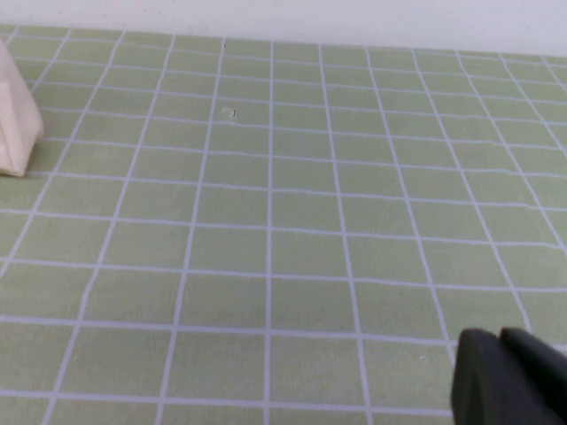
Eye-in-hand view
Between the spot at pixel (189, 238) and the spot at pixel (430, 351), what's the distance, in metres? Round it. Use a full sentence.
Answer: The spot at pixel (189, 238) and the spot at pixel (430, 351) sit about 0.19 m from each other.
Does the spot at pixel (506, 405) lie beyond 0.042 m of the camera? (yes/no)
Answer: yes
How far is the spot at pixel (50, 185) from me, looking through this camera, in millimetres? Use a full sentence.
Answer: The depth of the spot at pixel (50, 185) is 444 mm.
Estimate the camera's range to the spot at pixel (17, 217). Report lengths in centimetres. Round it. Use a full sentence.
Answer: The z-distance from the camera to the spot at pixel (17, 217) is 41 cm.
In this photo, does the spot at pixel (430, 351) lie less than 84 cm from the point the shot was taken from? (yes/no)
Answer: yes
